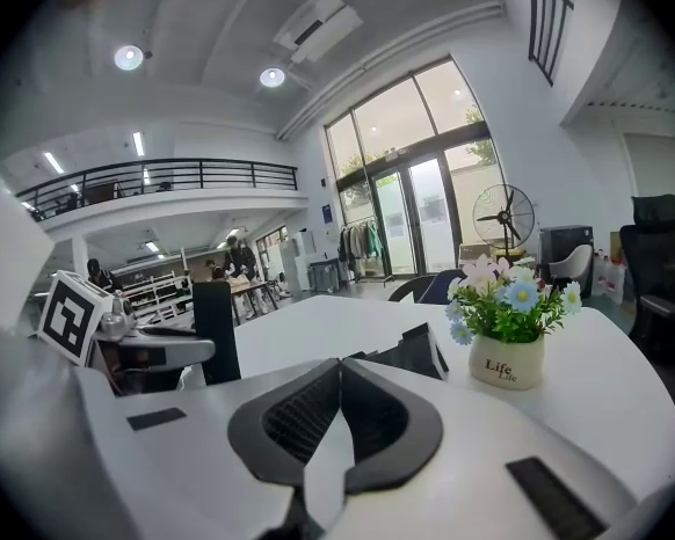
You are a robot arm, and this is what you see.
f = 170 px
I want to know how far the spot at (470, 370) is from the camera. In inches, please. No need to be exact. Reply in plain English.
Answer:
The z-distance from the camera to the spot at (470, 370) is 9 in.
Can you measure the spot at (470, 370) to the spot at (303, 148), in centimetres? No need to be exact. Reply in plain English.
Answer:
Taking depth into account, the spot at (470, 370) and the spot at (303, 148) are 579 cm apart.
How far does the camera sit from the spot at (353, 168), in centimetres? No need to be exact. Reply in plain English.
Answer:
Measured from the camera, the spot at (353, 168) is 398 cm away.
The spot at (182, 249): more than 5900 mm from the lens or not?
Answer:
No.
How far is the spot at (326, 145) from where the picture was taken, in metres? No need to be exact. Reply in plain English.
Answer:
From where the picture was taken, the spot at (326, 145) is about 4.17 m away.
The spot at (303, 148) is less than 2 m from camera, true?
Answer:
No.
